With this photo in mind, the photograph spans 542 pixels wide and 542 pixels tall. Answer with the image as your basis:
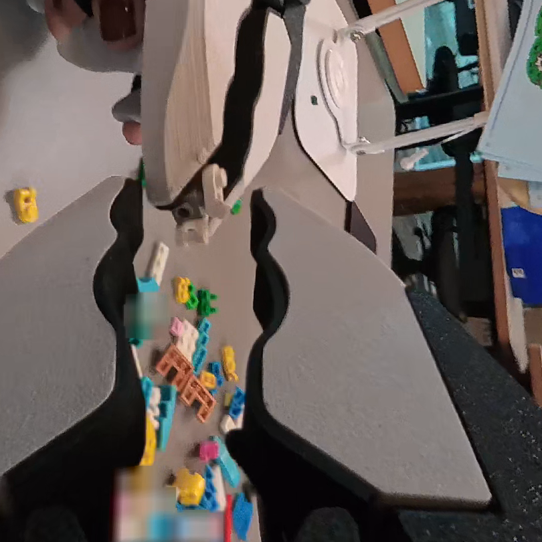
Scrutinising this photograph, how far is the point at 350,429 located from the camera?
7.3cm

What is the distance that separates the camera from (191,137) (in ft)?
0.43

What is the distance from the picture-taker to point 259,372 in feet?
0.26

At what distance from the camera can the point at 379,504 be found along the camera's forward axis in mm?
66

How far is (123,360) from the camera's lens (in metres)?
0.08

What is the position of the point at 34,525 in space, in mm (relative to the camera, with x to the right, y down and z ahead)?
(-26, 27, 57)

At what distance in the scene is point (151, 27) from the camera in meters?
0.13

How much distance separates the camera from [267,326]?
105mm

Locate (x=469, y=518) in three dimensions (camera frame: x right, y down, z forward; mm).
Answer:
(21, 27, 66)

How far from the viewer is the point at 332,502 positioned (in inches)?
2.74

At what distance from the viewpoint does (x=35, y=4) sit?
0.20m
